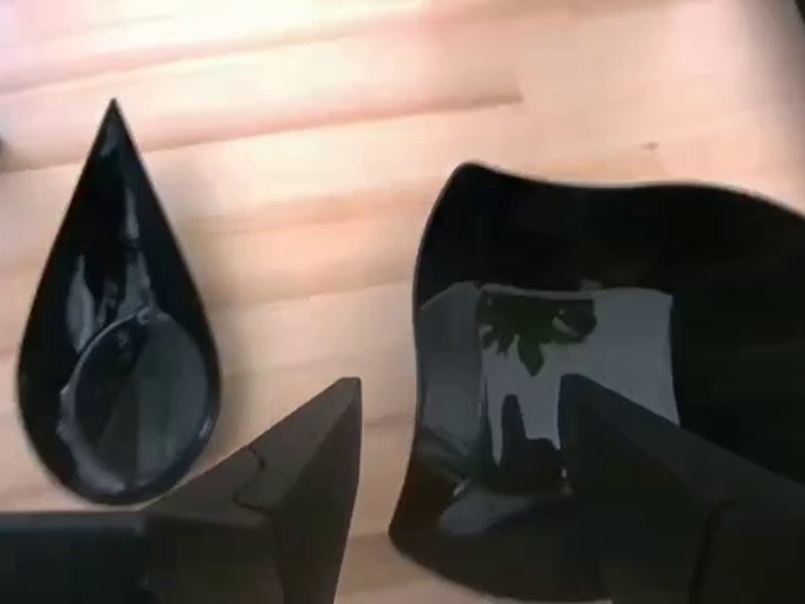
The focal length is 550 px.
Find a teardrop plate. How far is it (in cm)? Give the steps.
Pixel: (119, 319)
Edges: (24, 337), (192, 279)
Apparent size = sqrt((192 - 24)^2 + (337 - 279)^2) = 178 px
Real size ≈ 4.4 cm
Distance = focal length * real size / apparent size = 550 * 4.4 / 178 = 13.6 cm
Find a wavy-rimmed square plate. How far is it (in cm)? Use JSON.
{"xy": [631, 363], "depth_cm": 13.9}
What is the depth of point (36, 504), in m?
0.14
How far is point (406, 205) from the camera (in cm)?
15.3
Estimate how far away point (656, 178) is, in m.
0.15
